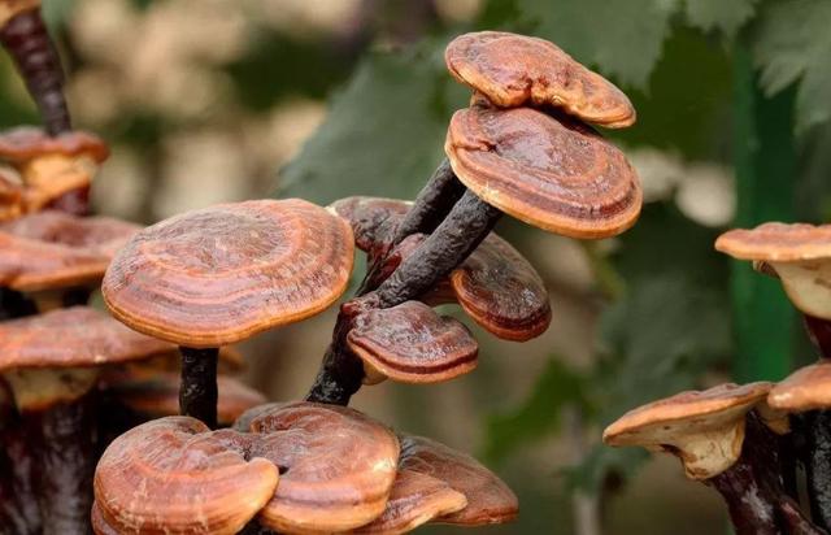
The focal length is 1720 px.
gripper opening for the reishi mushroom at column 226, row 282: 10 cm
